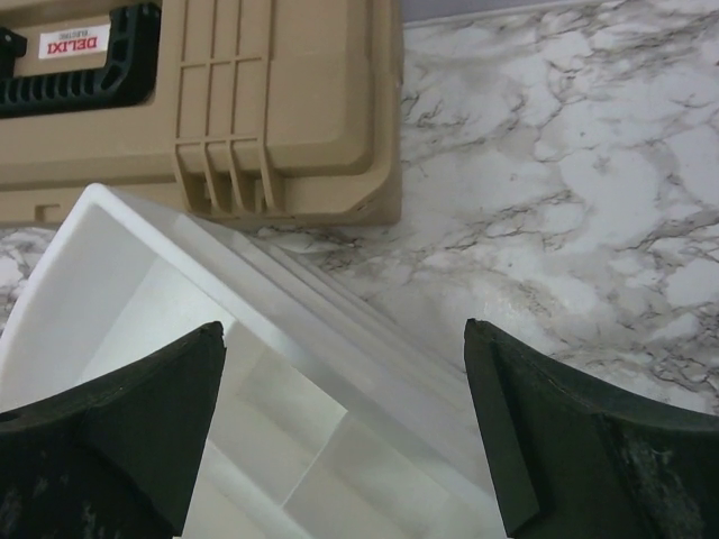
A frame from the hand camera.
In camera coordinates, the point at (612, 108) has a depth of 16.1 in.
Straight-line distance, the point at (36, 85) to the point at (445, 36): 14.3 in.
The depth at the point at (525, 501) is 3.8 in.
The camera's distance to the point at (445, 36) comes out to 17.7 in.
The camera is separated from the point at (469, 88) by 17.3 in.
Seen from the camera, the point at (357, 69) lies at a depth of 9.4 in.
Along the camera's viewing axis, the point at (36, 85) is 11.0 in out.
